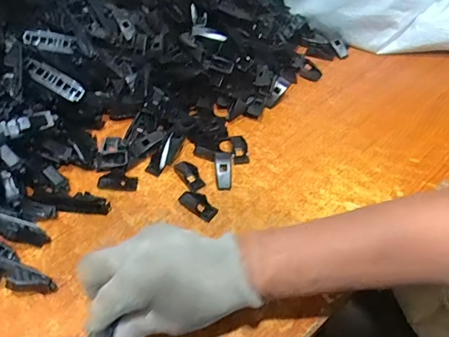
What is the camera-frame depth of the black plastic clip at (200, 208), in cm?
42.4
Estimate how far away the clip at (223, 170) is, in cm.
44.8
